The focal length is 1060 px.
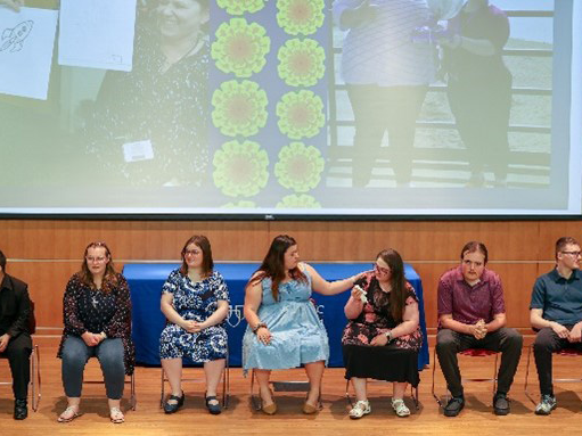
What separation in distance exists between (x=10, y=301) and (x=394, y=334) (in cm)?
222

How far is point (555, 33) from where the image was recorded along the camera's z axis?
7766mm

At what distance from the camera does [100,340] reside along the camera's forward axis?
607 cm

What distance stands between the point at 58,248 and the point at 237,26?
2069 mm

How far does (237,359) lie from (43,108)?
2.28 meters

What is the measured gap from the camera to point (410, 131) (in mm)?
7691

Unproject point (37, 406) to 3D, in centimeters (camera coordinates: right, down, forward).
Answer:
(-149, 111, 619)

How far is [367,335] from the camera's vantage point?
6.12m

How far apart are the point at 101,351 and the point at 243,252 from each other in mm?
1950

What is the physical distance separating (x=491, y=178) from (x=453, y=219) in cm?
41

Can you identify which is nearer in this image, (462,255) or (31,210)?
(462,255)

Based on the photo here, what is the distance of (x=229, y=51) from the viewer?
7.59 m

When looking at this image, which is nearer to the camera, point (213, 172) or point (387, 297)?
point (387, 297)

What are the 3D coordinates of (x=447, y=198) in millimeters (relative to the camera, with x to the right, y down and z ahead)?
(1147, -142, 7790)

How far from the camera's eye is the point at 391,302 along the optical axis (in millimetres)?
6104

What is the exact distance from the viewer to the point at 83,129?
761 centimetres

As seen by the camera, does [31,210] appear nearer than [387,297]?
No

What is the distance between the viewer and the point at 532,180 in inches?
308

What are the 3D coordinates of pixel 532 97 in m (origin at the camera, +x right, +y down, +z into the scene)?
(1.77, -0.89, 7.77)

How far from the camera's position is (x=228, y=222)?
771 cm

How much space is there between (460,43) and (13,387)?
396cm
